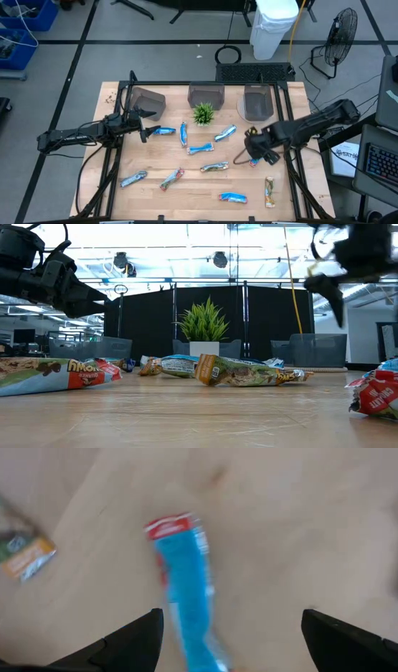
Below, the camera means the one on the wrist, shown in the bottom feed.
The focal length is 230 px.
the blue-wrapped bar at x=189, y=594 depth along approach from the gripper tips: 57 millimeters
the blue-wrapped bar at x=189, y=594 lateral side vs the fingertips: Left
